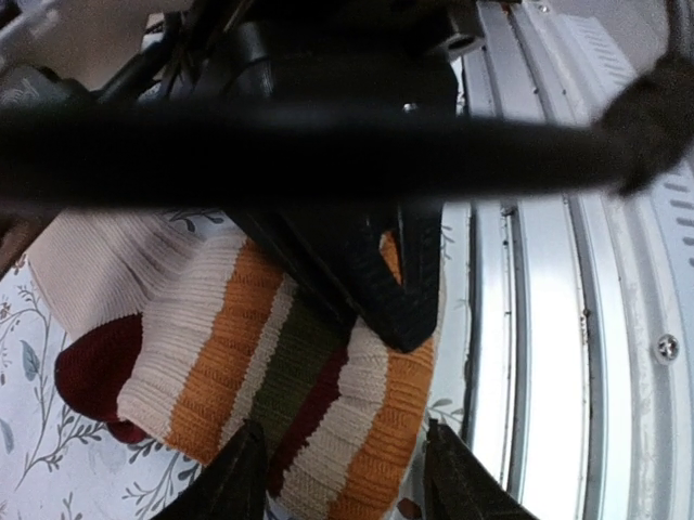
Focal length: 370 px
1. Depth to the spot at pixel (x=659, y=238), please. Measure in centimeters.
Close to 12.0 centimeters.
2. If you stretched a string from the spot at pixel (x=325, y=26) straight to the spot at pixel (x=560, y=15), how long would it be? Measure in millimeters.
I get 285 millimeters.
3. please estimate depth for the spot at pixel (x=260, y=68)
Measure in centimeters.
I'd estimate 6.1 centimeters.
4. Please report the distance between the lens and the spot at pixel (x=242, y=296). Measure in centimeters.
Around 11.4 centimeters.
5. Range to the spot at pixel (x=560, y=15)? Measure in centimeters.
It's roughly 22.7 centimeters from the lens.
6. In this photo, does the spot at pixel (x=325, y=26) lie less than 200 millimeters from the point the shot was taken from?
Yes
